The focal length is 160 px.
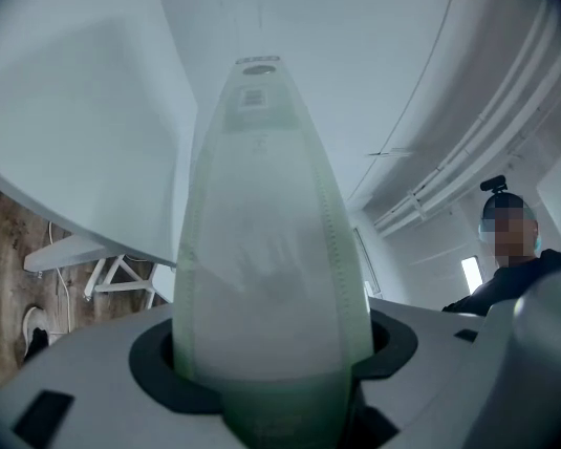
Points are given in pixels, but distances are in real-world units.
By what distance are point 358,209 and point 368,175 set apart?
824 millimetres

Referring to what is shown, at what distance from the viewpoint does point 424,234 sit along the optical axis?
2.070 meters

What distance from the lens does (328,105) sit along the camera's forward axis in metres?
0.755

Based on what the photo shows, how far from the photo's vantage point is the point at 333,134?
96.1 cm

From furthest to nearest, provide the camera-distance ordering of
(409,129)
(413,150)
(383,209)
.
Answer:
(383,209) > (413,150) > (409,129)

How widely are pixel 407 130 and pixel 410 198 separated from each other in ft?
2.582

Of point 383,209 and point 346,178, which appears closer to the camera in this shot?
point 346,178

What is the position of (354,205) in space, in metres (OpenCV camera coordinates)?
(1.038, -0.262, 2.078)

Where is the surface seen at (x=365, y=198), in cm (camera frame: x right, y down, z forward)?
(115.7, -33.9, 198.9)

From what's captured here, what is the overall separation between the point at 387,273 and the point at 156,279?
2.502m

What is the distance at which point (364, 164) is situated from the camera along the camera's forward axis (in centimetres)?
132.1

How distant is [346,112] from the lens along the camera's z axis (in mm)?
814

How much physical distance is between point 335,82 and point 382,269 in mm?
2232

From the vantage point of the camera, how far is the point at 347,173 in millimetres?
1395

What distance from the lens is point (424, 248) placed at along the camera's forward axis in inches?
79.72

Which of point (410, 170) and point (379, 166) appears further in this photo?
point (410, 170)

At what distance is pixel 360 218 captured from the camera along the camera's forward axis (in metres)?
2.203

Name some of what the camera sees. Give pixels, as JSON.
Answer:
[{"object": "cushion", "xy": [261, 262]}, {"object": "table", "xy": [67, 114]}, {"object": "person", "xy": [513, 250]}]
